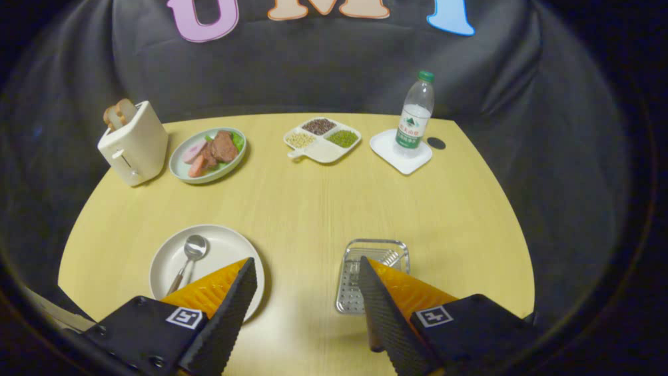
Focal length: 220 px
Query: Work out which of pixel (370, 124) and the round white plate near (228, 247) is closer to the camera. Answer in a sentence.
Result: Comparing how far pixel (370, 124) and the round white plate near (228, 247) are from the camera, the nearer is the round white plate near (228, 247).
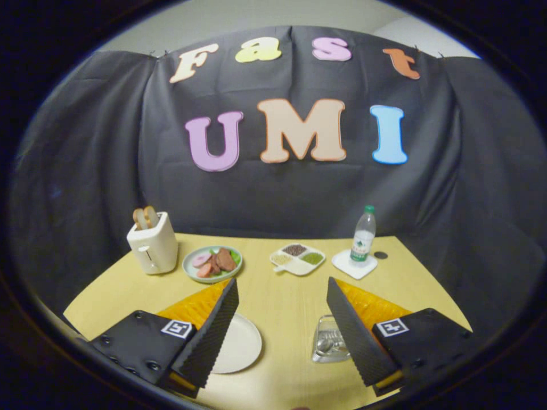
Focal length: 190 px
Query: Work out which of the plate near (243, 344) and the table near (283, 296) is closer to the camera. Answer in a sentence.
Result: Comparing how far the plate near (243, 344) and the table near (283, 296) are from the camera, the nearer is the plate.
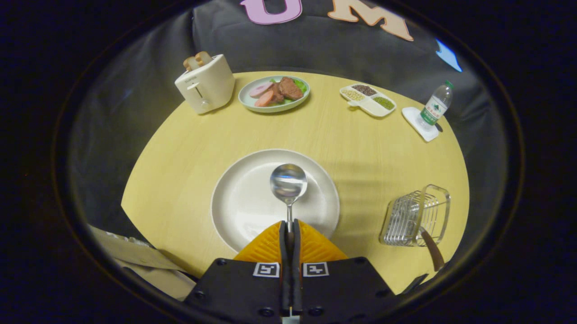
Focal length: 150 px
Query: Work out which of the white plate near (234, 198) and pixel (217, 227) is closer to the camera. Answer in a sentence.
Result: Comparing how far the white plate near (234, 198) and pixel (217, 227) are from the camera, the nearer is pixel (217, 227).
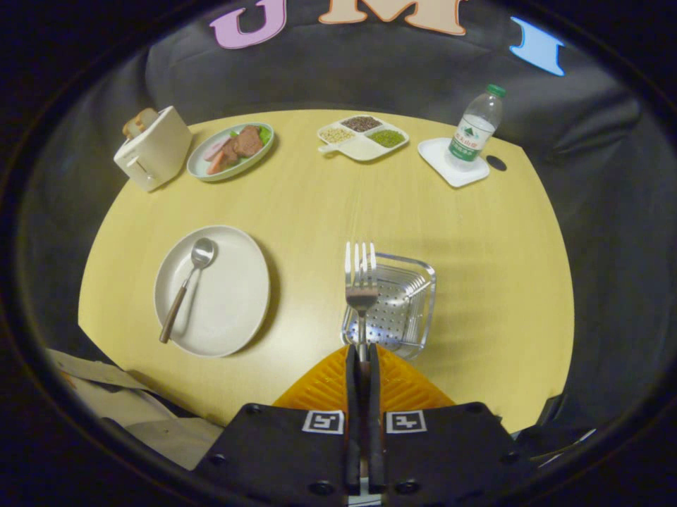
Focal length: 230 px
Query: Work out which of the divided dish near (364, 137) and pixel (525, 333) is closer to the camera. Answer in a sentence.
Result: Comparing how far the divided dish near (364, 137) and pixel (525, 333) are from the camera, the nearer is pixel (525, 333).
